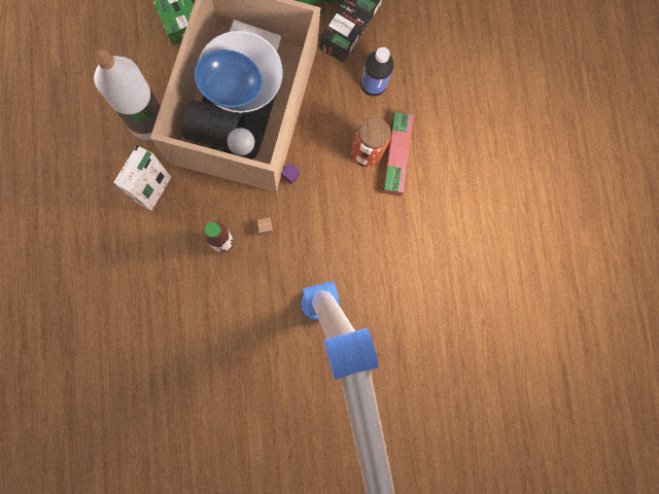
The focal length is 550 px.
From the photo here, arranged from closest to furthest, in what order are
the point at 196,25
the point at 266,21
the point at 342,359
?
the point at 342,359 < the point at 196,25 < the point at 266,21

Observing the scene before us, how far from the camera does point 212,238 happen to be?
113.0 cm

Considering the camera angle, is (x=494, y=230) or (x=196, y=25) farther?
(x=494, y=230)

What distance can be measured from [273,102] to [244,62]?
0.448 feet

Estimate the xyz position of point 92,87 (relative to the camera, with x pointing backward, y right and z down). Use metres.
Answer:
(-1.304, -0.562, -0.377)

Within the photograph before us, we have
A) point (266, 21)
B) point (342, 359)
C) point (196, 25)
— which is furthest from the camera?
point (266, 21)

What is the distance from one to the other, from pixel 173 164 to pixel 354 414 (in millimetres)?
779

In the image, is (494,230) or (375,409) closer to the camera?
(375,409)

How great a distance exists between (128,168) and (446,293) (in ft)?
2.46

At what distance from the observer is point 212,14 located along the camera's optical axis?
50.48 inches

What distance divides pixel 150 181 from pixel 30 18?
21.60 inches

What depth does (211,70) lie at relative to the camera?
1.20m

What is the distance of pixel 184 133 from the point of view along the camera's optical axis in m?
1.19

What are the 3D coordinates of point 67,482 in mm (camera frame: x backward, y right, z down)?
(-1169, -556, 499)

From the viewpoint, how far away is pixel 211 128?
3.850ft

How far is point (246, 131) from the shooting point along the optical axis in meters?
1.14

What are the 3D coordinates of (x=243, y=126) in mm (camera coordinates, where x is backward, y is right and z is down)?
(-1248, -195, -274)

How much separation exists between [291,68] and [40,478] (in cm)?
107.5

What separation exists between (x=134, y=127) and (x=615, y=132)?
115.5 cm

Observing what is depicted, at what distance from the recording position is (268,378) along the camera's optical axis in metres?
1.23

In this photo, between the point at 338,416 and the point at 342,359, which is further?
the point at 338,416

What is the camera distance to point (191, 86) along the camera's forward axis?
1.26 meters

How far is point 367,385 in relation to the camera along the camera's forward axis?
29.71 inches
